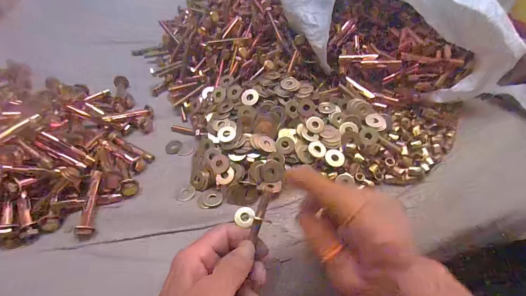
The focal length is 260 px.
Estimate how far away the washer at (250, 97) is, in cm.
31.2
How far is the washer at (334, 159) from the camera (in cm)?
29.2
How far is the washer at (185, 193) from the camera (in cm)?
28.9
